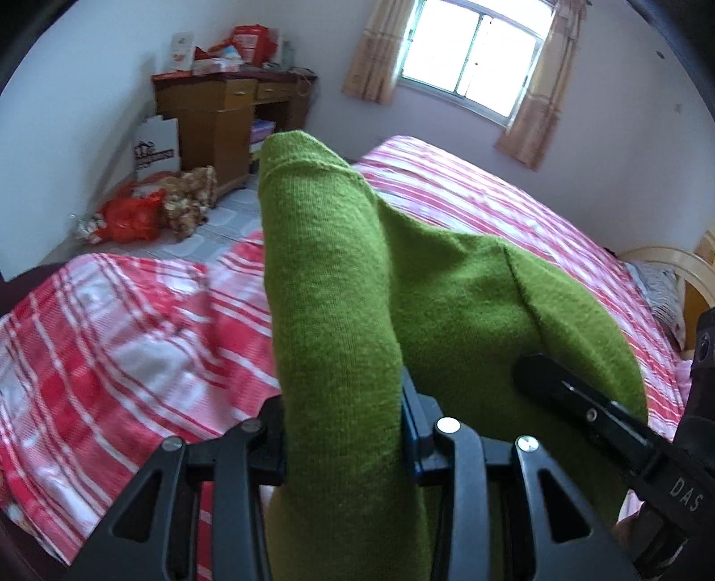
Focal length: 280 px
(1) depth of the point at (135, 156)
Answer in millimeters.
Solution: approximately 1040 millimeters
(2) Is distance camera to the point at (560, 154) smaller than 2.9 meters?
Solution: yes
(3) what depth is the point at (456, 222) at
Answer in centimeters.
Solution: approximately 50.0 centimeters
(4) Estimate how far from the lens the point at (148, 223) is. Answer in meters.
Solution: approximately 1.025 meters
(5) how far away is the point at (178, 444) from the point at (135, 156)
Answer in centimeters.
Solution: approximately 177.7 centimeters
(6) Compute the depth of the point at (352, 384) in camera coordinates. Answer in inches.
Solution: approximately 3.1 inches
